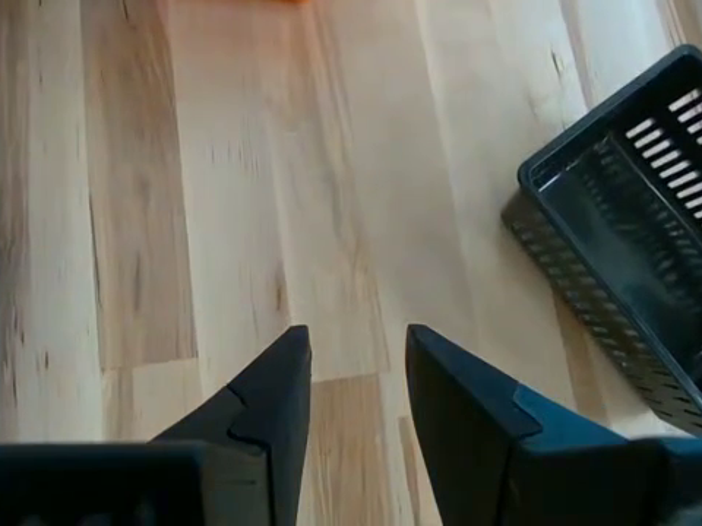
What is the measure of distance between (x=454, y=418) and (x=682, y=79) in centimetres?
24.4

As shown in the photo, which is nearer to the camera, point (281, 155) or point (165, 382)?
point (165, 382)

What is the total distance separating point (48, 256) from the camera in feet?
0.693

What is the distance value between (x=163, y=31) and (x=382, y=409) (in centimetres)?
22.4

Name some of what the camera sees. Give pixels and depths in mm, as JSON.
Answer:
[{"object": "black basket", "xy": [663, 250], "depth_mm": 272}]

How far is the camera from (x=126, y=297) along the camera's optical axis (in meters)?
0.215

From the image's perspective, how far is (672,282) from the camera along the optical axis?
27.0cm

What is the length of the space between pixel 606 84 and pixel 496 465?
29.0 cm

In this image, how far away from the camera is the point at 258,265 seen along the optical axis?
0.231 meters

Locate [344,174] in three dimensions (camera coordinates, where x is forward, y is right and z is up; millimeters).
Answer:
(247, -4, 46)

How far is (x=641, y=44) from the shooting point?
11.78 inches

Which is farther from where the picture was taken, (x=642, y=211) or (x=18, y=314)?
(x=642, y=211)

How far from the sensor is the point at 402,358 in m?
0.237

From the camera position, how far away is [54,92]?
224 millimetres

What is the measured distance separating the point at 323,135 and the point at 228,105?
5.1cm

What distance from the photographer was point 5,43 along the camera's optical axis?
0.224 meters

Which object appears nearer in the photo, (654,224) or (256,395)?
(256,395)

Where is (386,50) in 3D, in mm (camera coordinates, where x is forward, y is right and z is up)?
(265, 19, 118)
